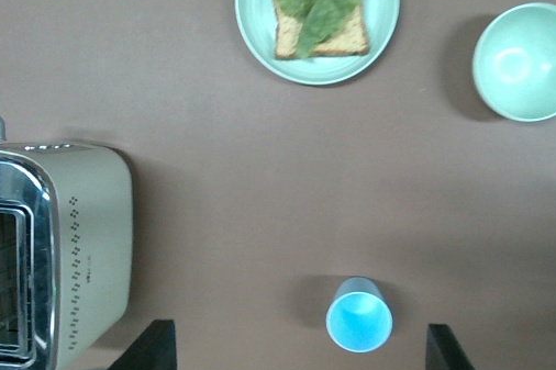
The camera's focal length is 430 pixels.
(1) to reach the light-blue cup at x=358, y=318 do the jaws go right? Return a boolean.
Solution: true
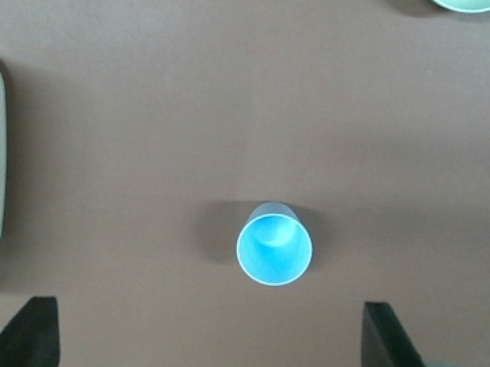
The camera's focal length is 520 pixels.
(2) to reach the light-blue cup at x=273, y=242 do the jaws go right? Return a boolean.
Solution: true
